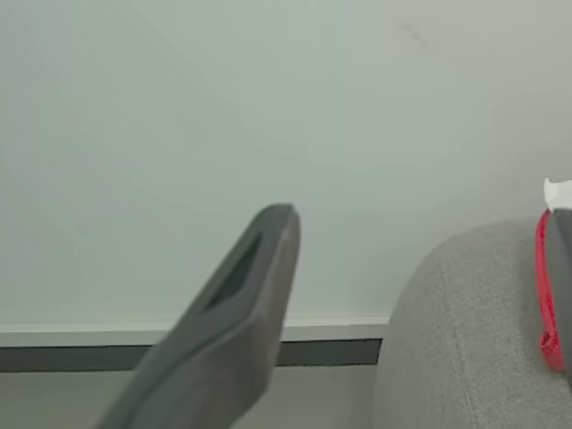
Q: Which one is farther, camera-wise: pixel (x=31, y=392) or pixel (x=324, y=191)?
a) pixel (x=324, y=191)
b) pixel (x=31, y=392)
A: b)
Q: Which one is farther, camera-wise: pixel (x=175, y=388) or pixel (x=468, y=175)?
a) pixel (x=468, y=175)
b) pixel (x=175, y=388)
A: a)
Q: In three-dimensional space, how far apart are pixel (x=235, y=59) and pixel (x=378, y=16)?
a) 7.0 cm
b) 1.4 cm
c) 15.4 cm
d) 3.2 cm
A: c)
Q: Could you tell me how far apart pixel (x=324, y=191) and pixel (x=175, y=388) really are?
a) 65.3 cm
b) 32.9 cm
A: a)
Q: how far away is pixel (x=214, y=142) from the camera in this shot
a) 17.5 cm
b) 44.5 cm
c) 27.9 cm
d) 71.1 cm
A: d)
